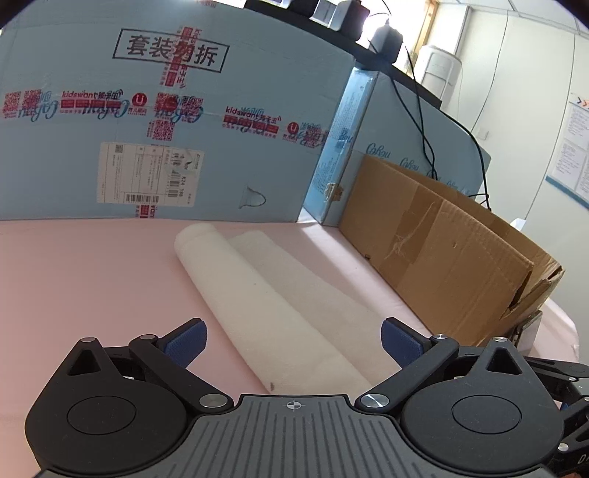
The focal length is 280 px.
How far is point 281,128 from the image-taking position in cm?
33.0

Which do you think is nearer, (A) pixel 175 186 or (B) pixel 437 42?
(A) pixel 175 186

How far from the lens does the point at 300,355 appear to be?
163 mm

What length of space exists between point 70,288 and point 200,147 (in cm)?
21.3

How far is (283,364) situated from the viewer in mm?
159

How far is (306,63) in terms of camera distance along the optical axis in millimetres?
289

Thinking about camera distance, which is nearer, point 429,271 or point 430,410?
point 430,410

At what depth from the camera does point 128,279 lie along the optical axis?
8.44 inches

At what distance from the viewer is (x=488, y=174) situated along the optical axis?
5.324 feet

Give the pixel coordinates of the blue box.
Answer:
(184, 129)

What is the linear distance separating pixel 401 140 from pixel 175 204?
377mm

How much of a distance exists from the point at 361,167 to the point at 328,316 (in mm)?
265

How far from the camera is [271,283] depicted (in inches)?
11.12

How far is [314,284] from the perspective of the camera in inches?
12.01

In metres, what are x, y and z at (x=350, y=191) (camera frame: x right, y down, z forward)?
(0.092, -0.106, 0.445)

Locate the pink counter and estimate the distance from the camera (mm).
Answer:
[92, 279], 195 mm

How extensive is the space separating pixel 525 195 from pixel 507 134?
18.75 inches

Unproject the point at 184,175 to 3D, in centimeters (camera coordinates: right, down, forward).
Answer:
(-13.4, -9.5, 30.5)

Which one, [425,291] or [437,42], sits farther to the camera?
[437,42]
